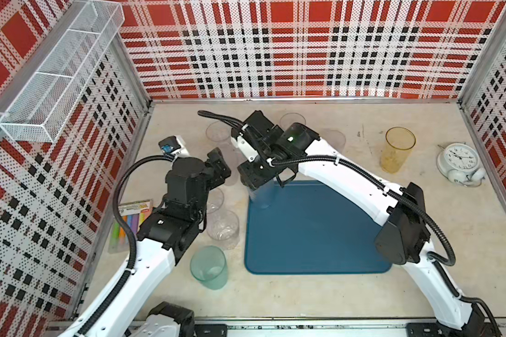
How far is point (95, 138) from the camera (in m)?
0.978
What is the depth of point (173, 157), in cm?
65.7
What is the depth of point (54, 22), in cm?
81.3
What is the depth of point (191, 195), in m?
0.599
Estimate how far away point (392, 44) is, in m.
1.108
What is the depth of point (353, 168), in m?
0.574
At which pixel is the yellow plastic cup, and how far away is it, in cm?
(398, 144), 93.3 cm
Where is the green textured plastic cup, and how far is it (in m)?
(209, 268), 0.849 m
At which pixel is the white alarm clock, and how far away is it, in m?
(458, 162), 1.009 m
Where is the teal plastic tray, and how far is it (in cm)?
(291, 227), 91.1 cm
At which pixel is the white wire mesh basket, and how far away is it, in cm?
(48, 99), 71.5 cm
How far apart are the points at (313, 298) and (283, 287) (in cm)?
7.7
